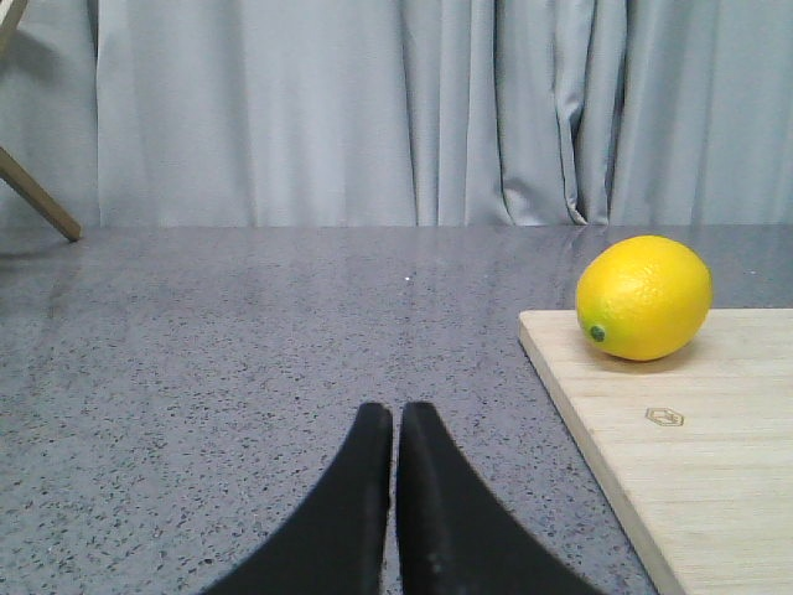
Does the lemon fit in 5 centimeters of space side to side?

No.

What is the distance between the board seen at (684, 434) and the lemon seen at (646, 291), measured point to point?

Approximately 7.6 centimeters.

